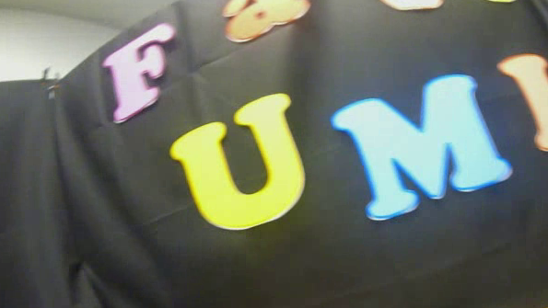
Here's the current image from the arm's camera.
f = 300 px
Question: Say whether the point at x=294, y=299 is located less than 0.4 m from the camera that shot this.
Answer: No.

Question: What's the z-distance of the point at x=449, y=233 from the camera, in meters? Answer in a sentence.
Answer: The range from the camera to the point at x=449, y=233 is 0.592 m.

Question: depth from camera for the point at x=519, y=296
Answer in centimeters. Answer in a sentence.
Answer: The distance from the camera to the point at x=519, y=296 is 50.2 cm.

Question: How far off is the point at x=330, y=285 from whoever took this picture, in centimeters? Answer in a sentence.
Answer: The point at x=330, y=285 sits 65.0 cm from the camera.

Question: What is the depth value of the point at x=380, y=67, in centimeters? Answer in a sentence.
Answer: Looking through the camera, the point at x=380, y=67 is about 68.2 cm away.

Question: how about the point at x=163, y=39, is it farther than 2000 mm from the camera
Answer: No.

